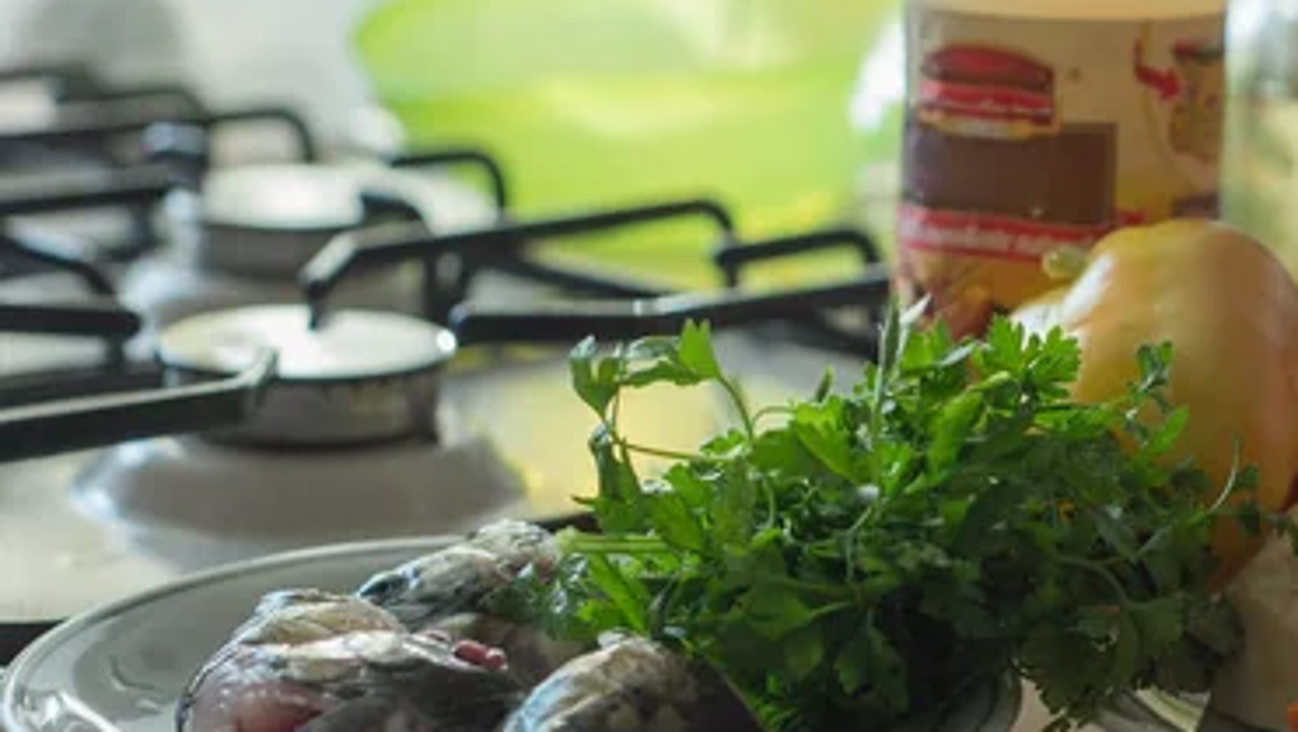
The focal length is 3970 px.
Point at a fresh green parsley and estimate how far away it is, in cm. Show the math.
Pixel: (904, 544)
Edges: (568, 537), (1275, 523)
Span in the image = sqrt((1275 - 568)^2 + (537 - 523)^2) = 707 px
Actual span ≈ 14.7 cm
Distance = focal length * actual span / span in the image = 3970 * 14.7 / 707 = 82.5 cm
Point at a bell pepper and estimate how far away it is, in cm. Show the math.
Pixel: (1208, 344)
Edges: (1103, 239), (1296, 478)
Span in the image = sqrt((1296 - 1103)^2 + (478 - 239)^2) = 307 px
Actual span ≈ 7.0 cm
Distance = focal length * actual span / span in the image = 3970 * 7.0 / 307 = 90.5 cm
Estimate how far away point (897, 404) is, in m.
0.83
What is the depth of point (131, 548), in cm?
103.3
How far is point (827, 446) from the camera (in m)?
0.82
